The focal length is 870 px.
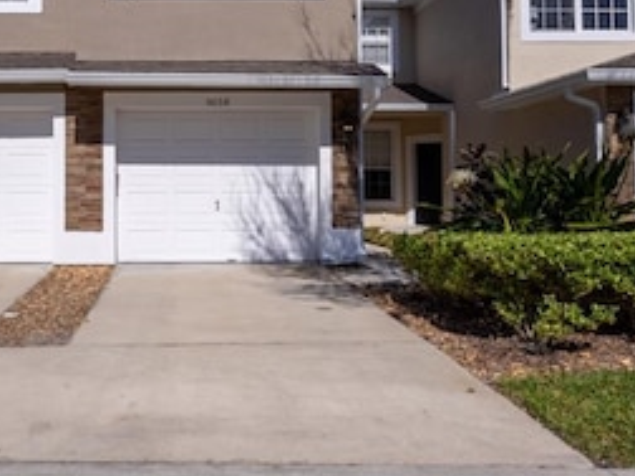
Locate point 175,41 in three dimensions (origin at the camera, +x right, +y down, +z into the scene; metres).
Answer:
(-2.15, -2.97, 12.76)

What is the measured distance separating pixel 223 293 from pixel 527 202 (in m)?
3.54

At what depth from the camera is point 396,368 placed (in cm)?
701

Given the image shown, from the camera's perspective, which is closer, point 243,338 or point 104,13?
point 243,338

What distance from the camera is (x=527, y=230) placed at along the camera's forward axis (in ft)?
29.2

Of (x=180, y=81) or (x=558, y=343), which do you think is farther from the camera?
(x=180, y=81)

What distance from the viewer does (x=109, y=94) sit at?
485 inches

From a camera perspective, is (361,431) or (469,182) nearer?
(361,431)

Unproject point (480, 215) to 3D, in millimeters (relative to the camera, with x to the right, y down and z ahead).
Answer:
(1655, -260, 9380)

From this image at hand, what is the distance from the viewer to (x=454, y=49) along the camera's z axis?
18.7 metres

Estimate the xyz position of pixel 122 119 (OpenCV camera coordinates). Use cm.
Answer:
(-290, -176, 1255)

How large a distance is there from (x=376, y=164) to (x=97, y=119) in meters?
9.35

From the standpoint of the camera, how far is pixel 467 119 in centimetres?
1853

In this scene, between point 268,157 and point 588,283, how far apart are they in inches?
253

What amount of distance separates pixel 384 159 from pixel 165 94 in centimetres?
888

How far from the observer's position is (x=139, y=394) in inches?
239

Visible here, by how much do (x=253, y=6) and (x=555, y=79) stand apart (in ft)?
18.1

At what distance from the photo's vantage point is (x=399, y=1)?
68.1 ft

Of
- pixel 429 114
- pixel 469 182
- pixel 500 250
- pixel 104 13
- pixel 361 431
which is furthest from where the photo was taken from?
pixel 429 114

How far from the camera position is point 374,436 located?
539 cm

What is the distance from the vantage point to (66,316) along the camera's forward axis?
875cm

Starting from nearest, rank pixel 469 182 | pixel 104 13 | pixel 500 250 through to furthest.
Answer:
pixel 500 250
pixel 469 182
pixel 104 13

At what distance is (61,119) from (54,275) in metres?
2.41
